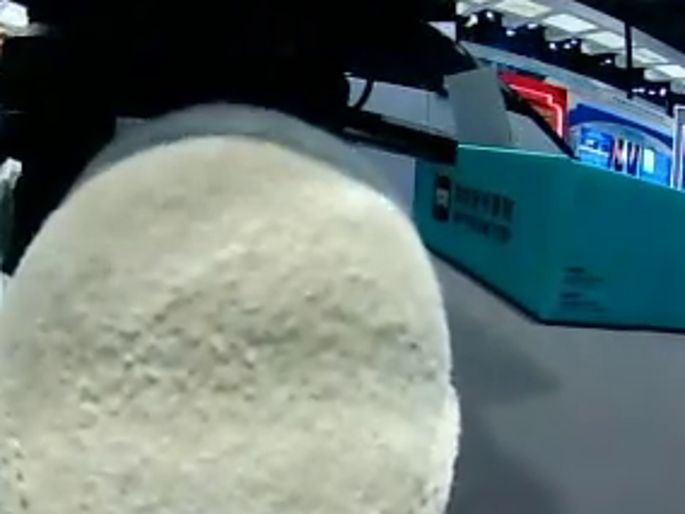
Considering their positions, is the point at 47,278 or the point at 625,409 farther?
the point at 625,409

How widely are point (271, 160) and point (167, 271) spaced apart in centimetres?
2.0

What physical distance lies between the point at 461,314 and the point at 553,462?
21.0 centimetres

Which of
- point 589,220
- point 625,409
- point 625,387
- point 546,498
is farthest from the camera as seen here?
point 589,220

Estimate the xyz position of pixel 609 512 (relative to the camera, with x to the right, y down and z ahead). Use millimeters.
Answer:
(121, 97, 177)

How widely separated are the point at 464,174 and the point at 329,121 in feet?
1.623

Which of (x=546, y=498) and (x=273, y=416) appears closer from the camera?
(x=273, y=416)

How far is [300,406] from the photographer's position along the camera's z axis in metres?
0.057

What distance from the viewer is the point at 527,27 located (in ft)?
20.857

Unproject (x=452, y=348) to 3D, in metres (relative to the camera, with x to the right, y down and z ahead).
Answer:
(0.076, 0.059, 0.340)

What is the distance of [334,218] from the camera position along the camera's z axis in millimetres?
64

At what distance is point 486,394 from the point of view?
10.85 inches

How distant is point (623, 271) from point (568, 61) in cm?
732.0

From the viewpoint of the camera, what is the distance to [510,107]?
2.852 meters

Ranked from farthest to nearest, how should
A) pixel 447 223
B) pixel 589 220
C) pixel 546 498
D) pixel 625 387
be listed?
pixel 447 223, pixel 589 220, pixel 625 387, pixel 546 498

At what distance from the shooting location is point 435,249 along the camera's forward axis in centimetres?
67.0

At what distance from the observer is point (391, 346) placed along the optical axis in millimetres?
63

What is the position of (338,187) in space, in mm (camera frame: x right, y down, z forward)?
(0, -9, 66)

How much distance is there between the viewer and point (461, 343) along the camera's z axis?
350 mm

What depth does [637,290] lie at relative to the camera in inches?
17.33

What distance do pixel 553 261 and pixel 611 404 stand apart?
0.161 meters

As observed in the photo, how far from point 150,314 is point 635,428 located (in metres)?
0.294

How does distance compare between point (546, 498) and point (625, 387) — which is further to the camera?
point (625, 387)
